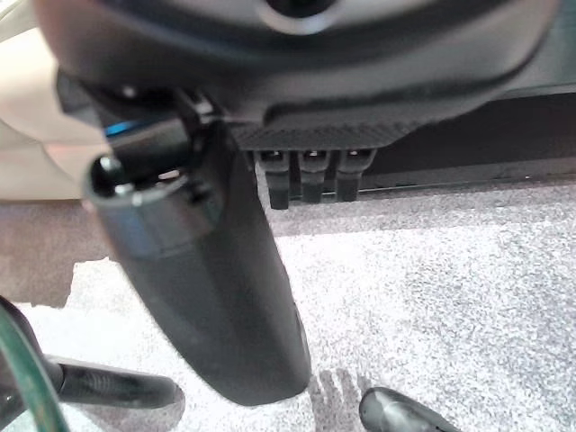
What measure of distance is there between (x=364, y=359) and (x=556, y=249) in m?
0.349

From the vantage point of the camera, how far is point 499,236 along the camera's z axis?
1.491 ft

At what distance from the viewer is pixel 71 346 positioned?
1.749 ft

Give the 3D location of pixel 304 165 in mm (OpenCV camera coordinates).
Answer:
(8, -28, 129)

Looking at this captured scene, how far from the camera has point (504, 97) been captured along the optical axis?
1.149 feet

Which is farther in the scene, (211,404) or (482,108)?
(211,404)

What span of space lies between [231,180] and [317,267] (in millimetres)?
447

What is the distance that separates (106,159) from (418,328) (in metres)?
0.459

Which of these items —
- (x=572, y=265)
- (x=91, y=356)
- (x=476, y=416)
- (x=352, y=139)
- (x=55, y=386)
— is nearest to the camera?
(x=352, y=139)

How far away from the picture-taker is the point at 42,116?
39.6 cm

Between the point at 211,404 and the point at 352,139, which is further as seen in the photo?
the point at 211,404

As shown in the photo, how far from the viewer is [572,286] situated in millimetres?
395

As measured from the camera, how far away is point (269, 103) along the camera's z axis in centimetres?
5.3

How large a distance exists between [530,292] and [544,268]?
0.159ft

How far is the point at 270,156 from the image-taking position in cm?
11.3

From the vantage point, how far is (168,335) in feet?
0.251

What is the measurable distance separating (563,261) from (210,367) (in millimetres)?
559

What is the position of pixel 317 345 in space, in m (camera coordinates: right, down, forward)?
(0.048, 0.192, 0.433)

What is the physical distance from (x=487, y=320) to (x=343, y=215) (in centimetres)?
27.9

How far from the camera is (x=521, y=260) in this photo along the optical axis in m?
0.429

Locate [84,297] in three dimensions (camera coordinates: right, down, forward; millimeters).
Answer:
(-432, 156, 582)

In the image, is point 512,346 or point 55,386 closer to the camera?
point 55,386

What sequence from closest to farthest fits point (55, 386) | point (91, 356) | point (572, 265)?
point (55, 386) < point (572, 265) < point (91, 356)
